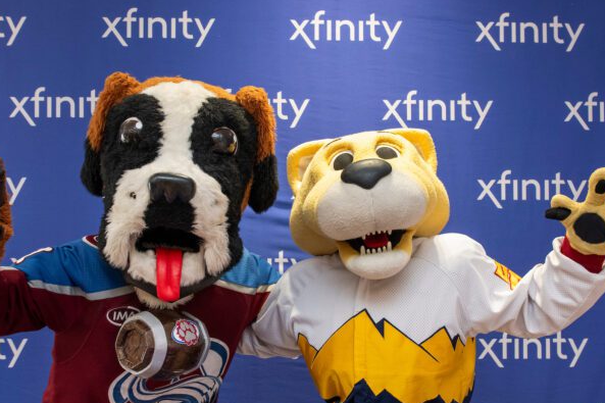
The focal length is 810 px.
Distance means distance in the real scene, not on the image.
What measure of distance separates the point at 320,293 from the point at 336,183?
31 centimetres

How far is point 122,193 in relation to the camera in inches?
66.5

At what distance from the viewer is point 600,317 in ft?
9.18

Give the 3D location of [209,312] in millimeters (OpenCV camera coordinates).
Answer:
(-219, 262, 1893)

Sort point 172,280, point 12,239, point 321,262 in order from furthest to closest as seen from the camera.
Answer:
point 12,239 > point 321,262 > point 172,280

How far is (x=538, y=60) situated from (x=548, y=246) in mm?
638

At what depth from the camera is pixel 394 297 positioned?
1.89 m

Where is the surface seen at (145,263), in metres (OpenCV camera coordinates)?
(-0.33, 0.13, 1.68)

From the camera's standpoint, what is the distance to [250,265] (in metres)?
2.02

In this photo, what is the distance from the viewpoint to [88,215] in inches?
107

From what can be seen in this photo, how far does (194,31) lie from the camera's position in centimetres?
275

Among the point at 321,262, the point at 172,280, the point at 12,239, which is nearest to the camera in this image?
the point at 172,280

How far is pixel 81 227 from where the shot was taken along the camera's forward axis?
2.71 meters

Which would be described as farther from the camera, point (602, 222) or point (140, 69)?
point (140, 69)

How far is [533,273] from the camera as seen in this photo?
1.92 m

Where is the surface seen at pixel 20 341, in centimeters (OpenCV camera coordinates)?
(-94, 47, 267)

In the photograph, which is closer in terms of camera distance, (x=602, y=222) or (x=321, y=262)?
(x=602, y=222)

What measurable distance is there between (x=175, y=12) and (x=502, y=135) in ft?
3.90

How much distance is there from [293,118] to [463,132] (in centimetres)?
58

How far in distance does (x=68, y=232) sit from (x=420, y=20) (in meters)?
1.40

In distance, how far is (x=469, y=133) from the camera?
279 centimetres

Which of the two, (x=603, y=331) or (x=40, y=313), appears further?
(x=603, y=331)

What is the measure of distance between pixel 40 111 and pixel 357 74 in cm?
108
